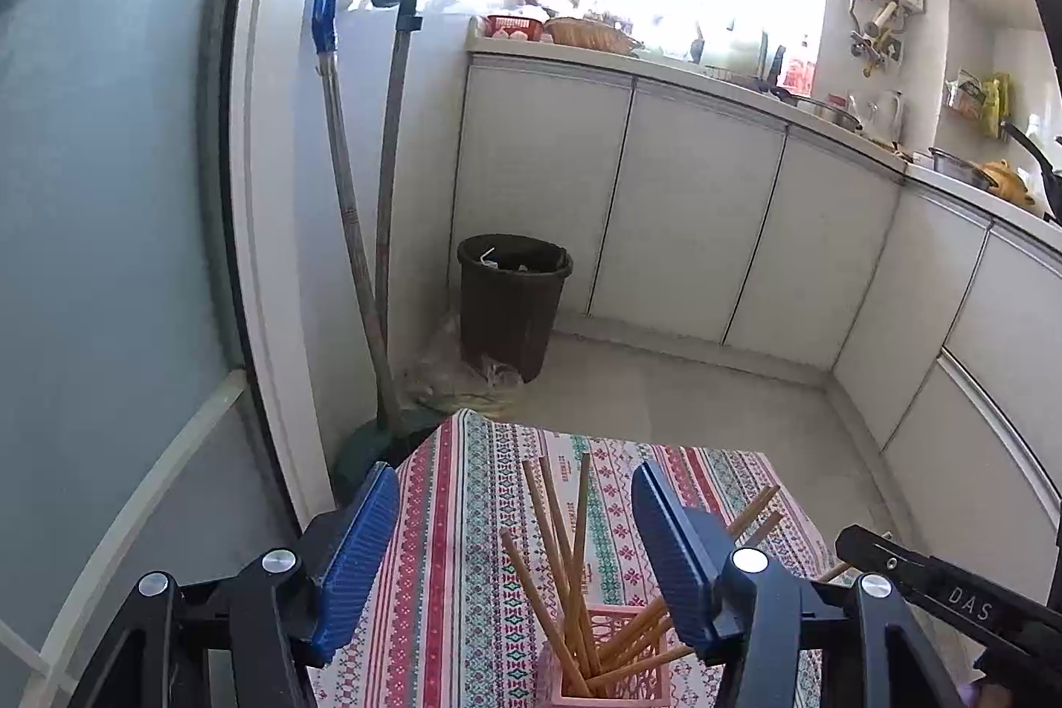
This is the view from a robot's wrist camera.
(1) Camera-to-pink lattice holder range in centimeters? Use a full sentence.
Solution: The range from the camera to the pink lattice holder is 25.2 centimetres.
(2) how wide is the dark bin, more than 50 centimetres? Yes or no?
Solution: no
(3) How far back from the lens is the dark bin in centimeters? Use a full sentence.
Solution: The camera's distance to the dark bin comes out to 96.3 centimetres.
